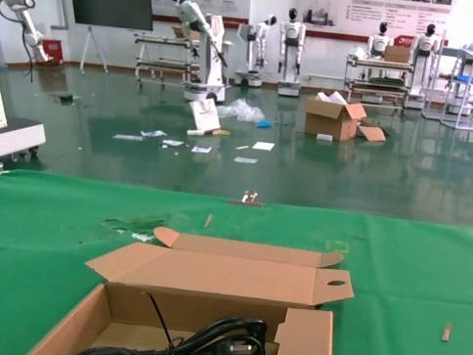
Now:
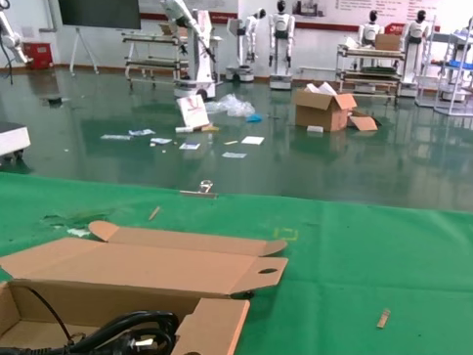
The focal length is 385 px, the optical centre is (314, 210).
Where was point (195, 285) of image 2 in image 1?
[277, 294]
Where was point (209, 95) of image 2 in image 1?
[219, 99]
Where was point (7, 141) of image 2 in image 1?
[22, 137]
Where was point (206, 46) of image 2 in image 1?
[218, 50]
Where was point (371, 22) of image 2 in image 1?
[381, 33]
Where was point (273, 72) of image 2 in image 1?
[281, 79]
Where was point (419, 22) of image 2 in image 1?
[429, 36]
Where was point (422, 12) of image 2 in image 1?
[432, 26]
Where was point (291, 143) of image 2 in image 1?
[298, 150]
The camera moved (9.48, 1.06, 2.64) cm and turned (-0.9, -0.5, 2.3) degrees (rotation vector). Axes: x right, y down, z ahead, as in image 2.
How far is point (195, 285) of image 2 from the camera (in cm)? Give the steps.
Same point in image 1: (277, 294)
Lens distortion: small
With the camera's turn undone = (277, 294) rotated by (0.9, 0.5, -2.3) degrees = (284, 289)
Parallax in x = 284 - 195 = 89 px
Pixels from centre = 284 - 314 = -30 px
Depth = (focal length · move right - pixels from centre · move ahead) / parallax = (385 · 9.48 - (-30) · 2.64) / 89 = (3649.8 - (-79.2)) / 89 = 3729 / 89 = 41.9 cm
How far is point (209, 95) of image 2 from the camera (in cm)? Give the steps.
Same point in image 1: (219, 99)
Lens distortion: small
With the camera's turn undone = (219, 99) rotated by (0.9, 0.5, -2.3) degrees = (218, 97)
Parallax in x = 218 - 209 = 9 px, too small to triangulate
Estimated depth ≈ 500.0 cm
